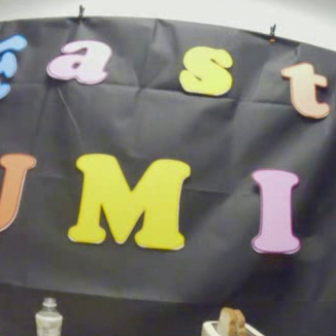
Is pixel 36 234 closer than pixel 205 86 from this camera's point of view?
Yes

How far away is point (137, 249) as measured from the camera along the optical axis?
37.31 inches

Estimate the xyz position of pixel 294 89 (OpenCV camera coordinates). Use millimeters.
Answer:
(491, -384, 1237)

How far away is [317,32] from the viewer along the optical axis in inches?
54.97

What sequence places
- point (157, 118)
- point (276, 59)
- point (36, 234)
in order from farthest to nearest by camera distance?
point (276, 59), point (157, 118), point (36, 234)

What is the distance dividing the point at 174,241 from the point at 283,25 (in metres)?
1.262

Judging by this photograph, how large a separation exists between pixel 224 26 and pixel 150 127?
0.686 metres

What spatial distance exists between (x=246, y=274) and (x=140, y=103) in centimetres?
73.4

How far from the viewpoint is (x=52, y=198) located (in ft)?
3.178

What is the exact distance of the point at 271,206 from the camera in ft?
3.377

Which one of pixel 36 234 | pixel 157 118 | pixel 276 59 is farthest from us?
pixel 276 59

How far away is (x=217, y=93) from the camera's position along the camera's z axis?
1.190 meters

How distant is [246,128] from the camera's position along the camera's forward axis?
1.145 m

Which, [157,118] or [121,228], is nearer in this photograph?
[121,228]

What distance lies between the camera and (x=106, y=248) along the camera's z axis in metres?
0.937

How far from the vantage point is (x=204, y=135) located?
111.6cm

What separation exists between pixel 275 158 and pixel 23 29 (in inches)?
46.85

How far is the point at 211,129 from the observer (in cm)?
113.0

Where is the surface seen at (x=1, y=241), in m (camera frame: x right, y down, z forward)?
(-0.510, 0.230, 0.897)

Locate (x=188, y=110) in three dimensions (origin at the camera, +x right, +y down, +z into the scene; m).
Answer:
(0.067, -0.230, 1.137)

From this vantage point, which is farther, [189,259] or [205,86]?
[205,86]

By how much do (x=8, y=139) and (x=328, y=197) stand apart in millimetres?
1114

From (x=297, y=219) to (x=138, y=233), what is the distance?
516 millimetres
